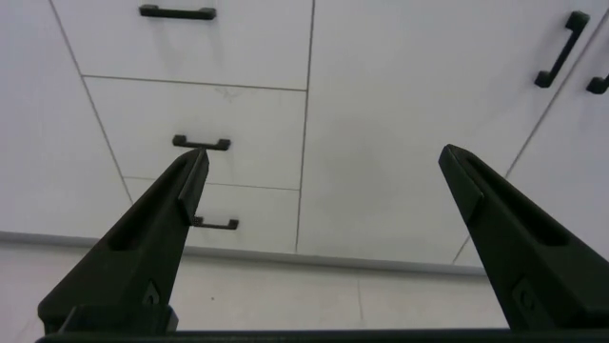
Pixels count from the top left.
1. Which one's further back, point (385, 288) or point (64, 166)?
point (385, 288)
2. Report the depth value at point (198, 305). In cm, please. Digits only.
75.5
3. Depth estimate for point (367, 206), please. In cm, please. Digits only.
65.3
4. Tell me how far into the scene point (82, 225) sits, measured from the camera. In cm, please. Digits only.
73.9
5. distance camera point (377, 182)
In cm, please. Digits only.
61.3
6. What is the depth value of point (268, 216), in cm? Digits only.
68.5
